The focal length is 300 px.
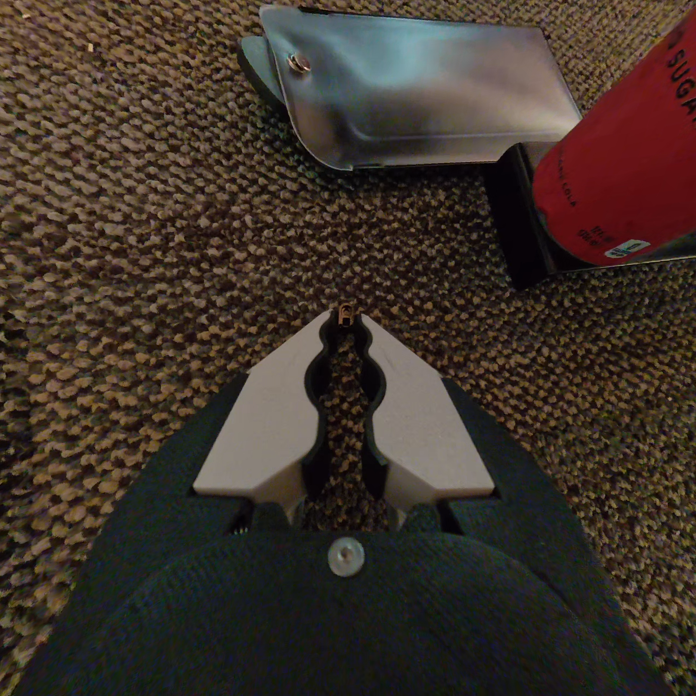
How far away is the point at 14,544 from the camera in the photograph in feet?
0.357

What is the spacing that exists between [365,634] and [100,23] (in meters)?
0.273

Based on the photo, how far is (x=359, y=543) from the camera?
5.2 cm

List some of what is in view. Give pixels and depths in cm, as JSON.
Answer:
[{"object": "red drink can", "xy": [629, 148], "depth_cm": 10.6}]

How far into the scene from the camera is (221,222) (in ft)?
0.495

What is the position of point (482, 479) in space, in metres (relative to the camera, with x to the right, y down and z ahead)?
(0.030, 0.029, 0.066)

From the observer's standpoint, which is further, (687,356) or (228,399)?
(687,356)

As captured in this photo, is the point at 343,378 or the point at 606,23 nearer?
the point at 343,378

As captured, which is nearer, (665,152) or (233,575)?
(233,575)

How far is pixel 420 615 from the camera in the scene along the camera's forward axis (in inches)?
1.70

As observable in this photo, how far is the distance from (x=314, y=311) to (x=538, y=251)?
121 mm

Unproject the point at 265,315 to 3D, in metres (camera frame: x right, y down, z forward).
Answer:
(-0.039, -0.015, 0.145)

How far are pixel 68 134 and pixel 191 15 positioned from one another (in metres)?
0.100

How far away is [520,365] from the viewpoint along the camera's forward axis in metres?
0.168

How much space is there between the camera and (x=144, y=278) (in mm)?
138

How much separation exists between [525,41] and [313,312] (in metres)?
0.250

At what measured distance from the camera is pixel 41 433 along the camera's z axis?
4.62 inches

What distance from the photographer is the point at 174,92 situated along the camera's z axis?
0.161 metres
